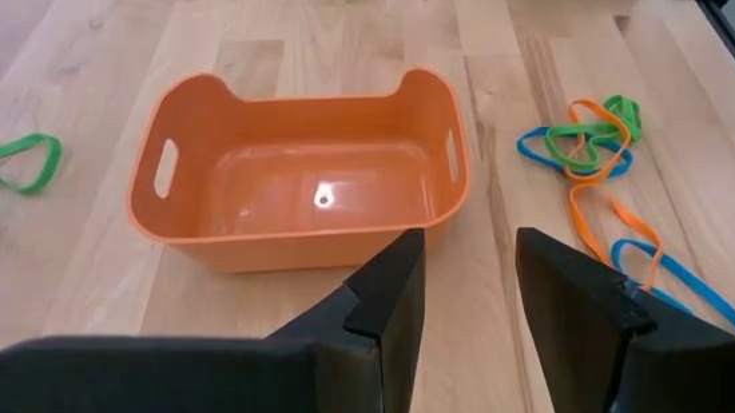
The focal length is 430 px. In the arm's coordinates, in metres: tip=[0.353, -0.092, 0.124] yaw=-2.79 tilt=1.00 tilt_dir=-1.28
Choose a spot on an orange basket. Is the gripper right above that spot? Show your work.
Orange basket: at (301, 182)
Going straight down, the gripper lands at: (430, 376)
Error right in the picture ≈ -0.080 m
Error up in the picture ≈ 0.107 m
Picture right, in the arm's axes = (cos(yaw), sin(yaw)) = (cos(-2.79), sin(-2.79)) = (-0.939, -0.344)
Picture up, in the arm's axes = (-sin(yaw), cos(yaw)) = (0.344, -0.939)
Move = error right × picture right + error up × picture up = -0.080 × (-0.939, -0.344) + 0.107 × (0.344, -0.939) = (0.112, -0.073) m
Goal = tip + move = (0.353, -0.092) + (0.112, -0.073) = (0.465, -0.165) m
Distance to move = √(0.112² + (-0.073)²) = 0.134 m
Lined up (within 0.02 m)? 0.134 ≥ 0.02, so no
